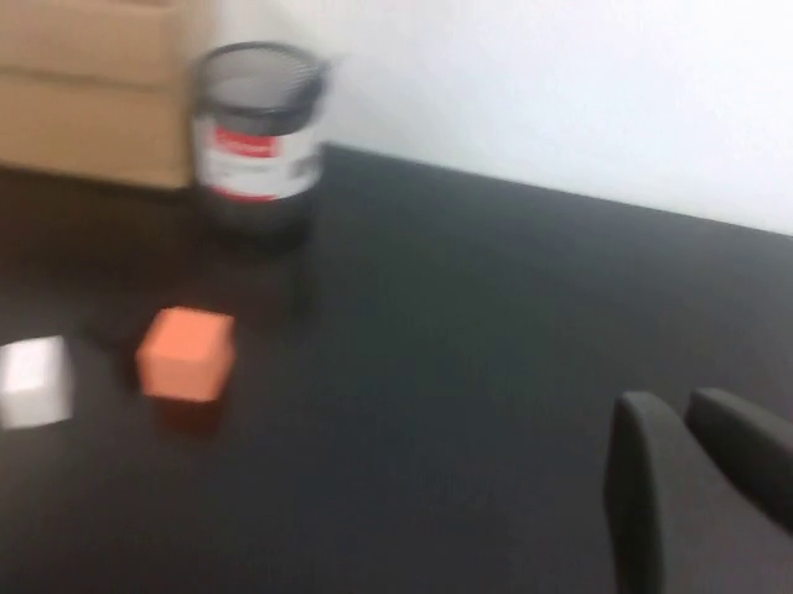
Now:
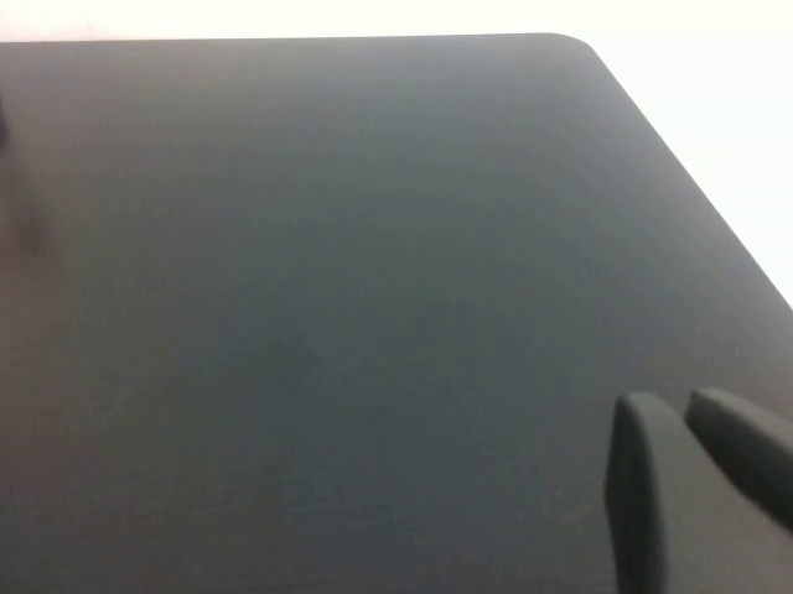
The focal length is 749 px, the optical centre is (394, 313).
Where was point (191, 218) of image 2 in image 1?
[398, 419]
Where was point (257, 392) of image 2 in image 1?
out of view
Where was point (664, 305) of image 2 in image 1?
out of view
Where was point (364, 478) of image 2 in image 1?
out of view
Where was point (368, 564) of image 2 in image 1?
out of view
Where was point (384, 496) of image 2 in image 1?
out of view
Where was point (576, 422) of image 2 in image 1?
out of view
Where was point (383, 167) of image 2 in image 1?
[570, 392]
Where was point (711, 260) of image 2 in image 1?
out of view
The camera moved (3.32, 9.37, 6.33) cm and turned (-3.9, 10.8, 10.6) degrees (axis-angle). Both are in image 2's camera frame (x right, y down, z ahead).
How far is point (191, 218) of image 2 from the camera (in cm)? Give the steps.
In image 1: (398, 419)
Lens distortion: small
Corrected for the turn = (398, 419) rotated by (3.9, -10.8, -10.6) degrees = (272, 379)
Parallax in y = 379 - 218 = 161 px
Pixels from centre = 379 - 313 = 66 px
Depth = (focal length * move down - pixels from centre * move ahead) / parallax = (749 * 9.37 - 66 * 6.33) / 161 = (7018.13 - 417.78) / 161 = 6600.35 / 161 = 41.0 cm
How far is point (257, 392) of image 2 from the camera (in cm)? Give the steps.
In image 1: out of view, so can't triangulate
Depth ≈ 31.7 cm
